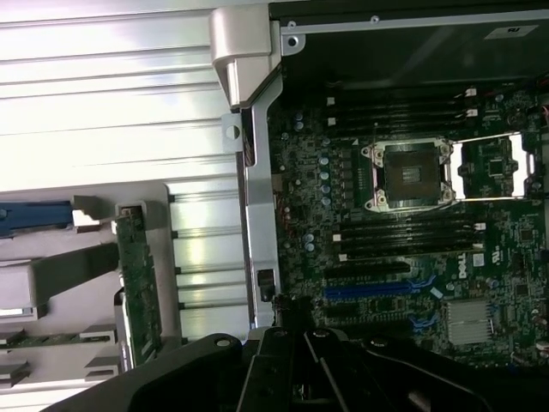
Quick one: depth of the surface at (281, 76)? around 8.6 inches
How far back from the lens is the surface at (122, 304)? around 11.5 inches
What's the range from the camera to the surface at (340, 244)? around 13.7 inches
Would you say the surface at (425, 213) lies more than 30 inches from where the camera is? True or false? false
